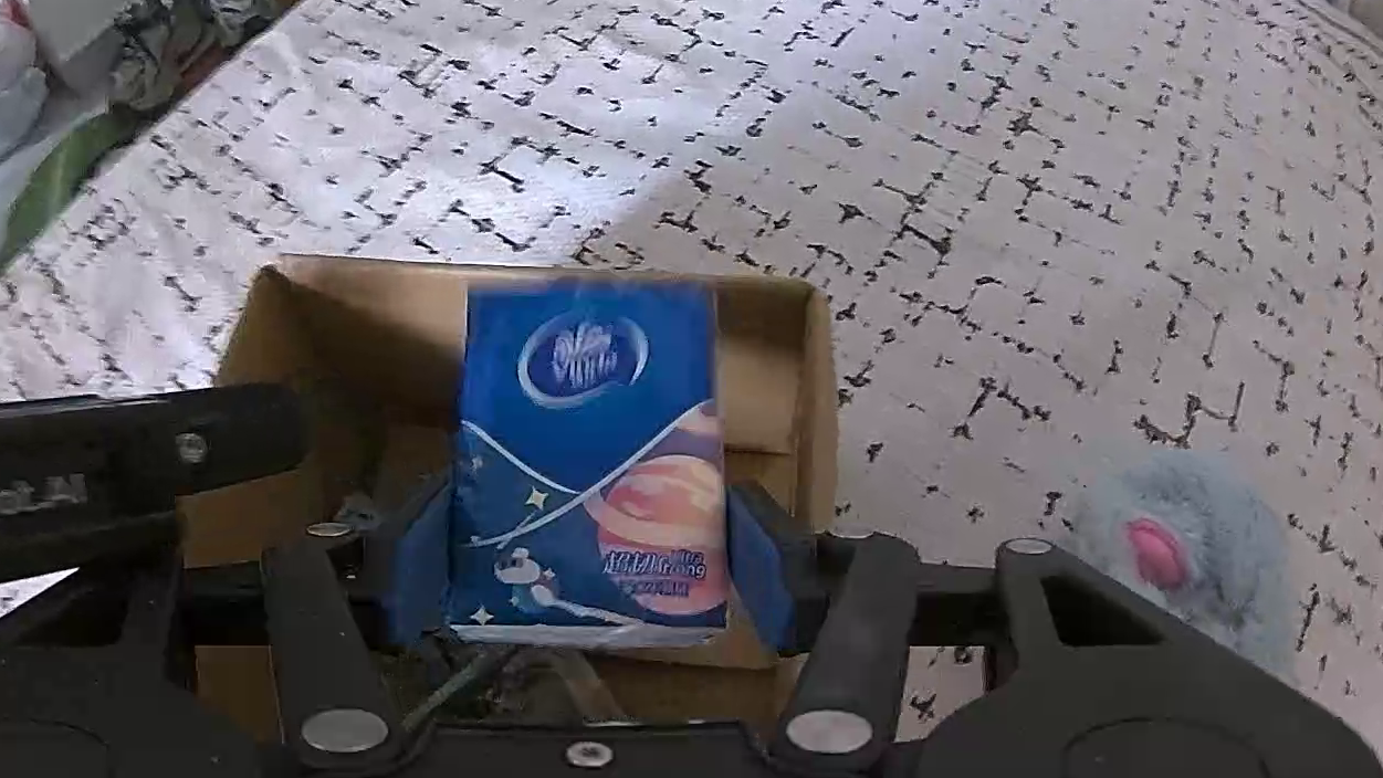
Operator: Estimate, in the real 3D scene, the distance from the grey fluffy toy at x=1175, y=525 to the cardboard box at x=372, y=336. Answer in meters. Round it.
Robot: About 0.24 meters.
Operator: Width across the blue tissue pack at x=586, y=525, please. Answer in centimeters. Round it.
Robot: 5 centimeters, roughly.
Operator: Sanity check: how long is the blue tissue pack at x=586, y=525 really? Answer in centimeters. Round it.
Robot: 6 centimeters or so.
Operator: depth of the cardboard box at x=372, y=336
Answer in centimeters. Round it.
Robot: 24 centimeters, roughly.
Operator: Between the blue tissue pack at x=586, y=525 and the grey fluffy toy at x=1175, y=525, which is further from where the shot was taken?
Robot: The grey fluffy toy.
